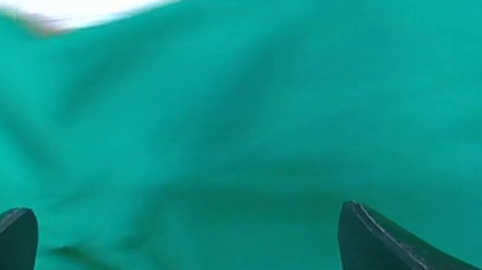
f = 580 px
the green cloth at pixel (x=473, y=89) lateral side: Right.
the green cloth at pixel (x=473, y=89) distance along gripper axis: 0.05 m.
